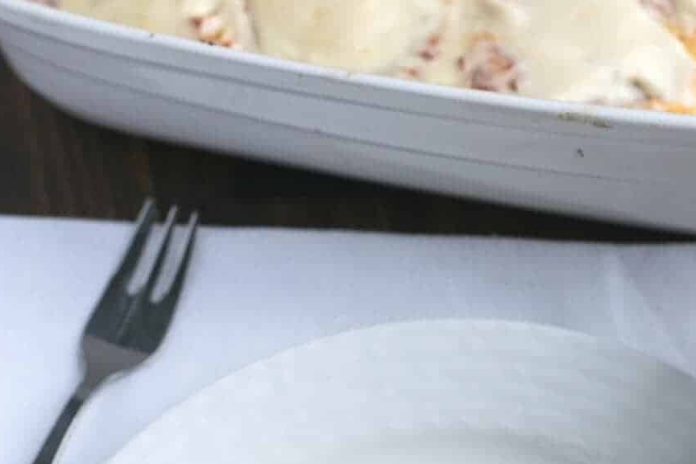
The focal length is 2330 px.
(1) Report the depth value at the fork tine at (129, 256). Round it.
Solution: Around 0.61 metres
